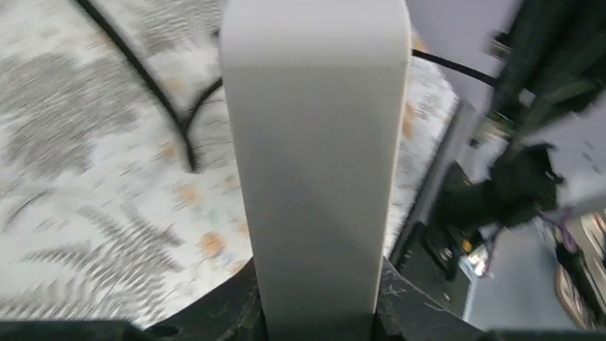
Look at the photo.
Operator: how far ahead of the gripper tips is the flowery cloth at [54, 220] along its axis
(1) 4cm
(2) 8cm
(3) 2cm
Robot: 2
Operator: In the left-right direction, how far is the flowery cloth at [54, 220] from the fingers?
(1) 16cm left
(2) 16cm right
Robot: 1
